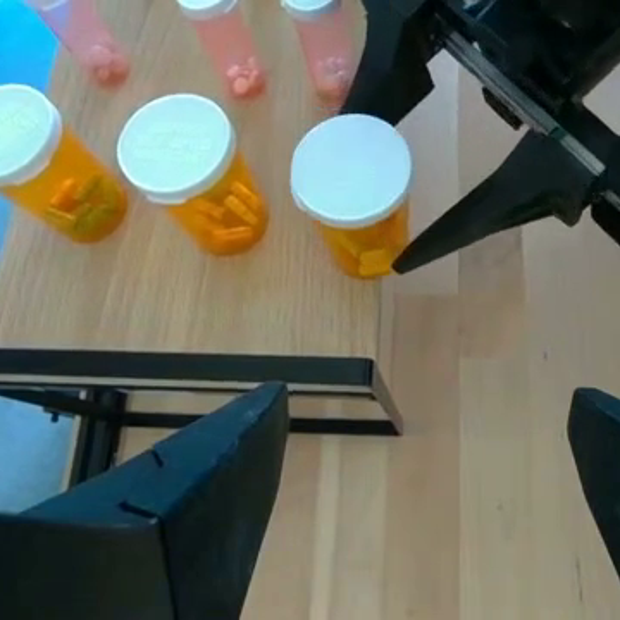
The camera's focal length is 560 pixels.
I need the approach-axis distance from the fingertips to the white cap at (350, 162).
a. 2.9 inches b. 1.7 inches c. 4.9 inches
c.
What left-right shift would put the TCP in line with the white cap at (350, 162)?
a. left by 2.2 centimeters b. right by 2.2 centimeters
a.
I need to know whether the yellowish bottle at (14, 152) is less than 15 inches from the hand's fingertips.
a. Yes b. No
a.
